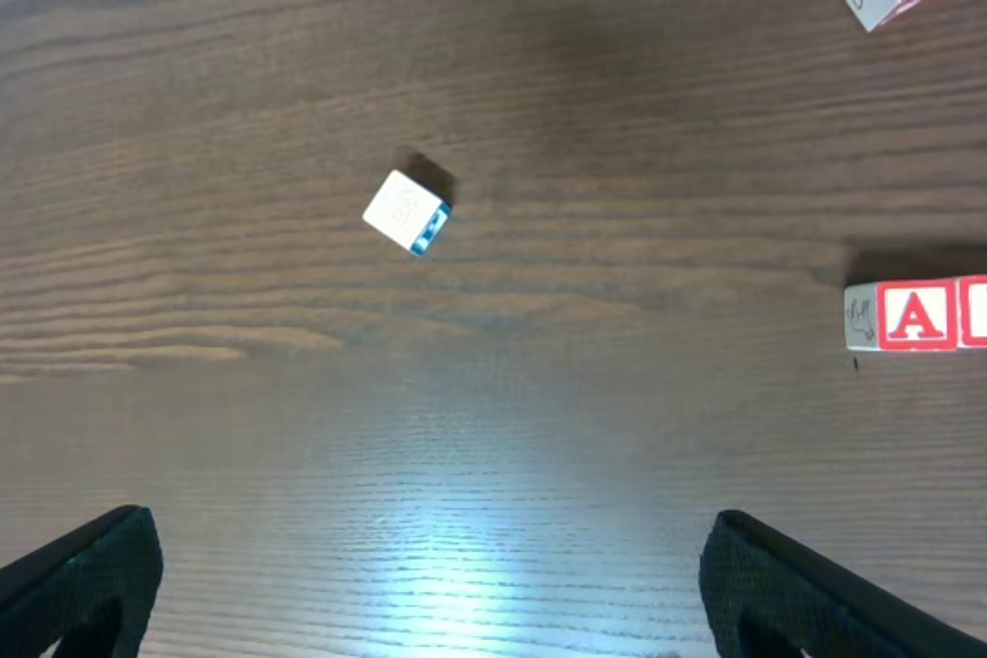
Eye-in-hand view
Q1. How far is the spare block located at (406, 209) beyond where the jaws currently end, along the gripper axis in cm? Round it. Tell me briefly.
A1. 22cm or so.

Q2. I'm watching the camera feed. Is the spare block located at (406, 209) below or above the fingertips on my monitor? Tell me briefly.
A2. The spare block located at (406, 209) appears above the fingertips in the 2D image.

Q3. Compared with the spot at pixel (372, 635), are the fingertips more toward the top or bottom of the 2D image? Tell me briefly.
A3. The fingertips are nearer the top of the 2D image than the spot at pixel (372, 635).

